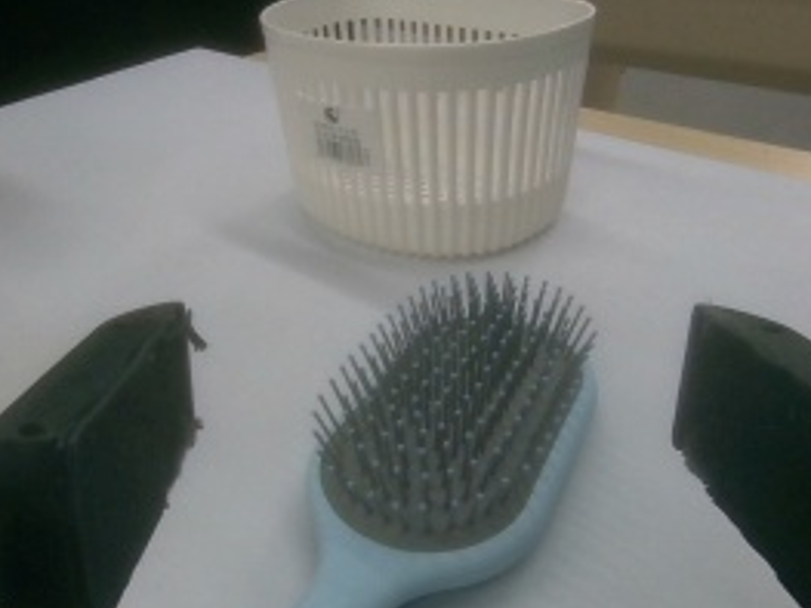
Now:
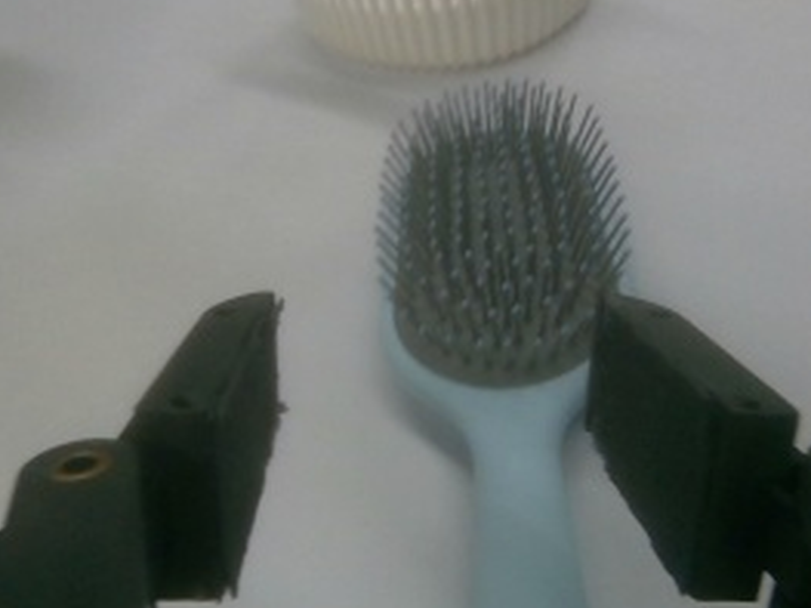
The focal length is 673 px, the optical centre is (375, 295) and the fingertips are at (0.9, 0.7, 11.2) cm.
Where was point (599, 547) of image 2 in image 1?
out of view
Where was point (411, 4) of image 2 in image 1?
[403, 197]
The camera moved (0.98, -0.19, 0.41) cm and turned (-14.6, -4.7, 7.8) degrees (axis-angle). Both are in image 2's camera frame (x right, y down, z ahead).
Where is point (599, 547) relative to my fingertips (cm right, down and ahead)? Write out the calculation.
Same point in image 1: out of view, so can't triangulate
Depth ≈ 15.7 cm
Right of the camera = (x - centre x) · depth / focal length = (599 - 375) · 15.7 / 673 = 5.2 cm
Down from the camera = (y - centre y) · depth / focal length = (547 - 295) · 15.7 / 673 = 5.9 cm
From the fingertips = (right, down, depth) - fingertips = (5.2, 5.9, 15.7) - (0.9, 0.7, 11.2) = (4.3, 5.2, 4.5) cm
Between the fingers? no
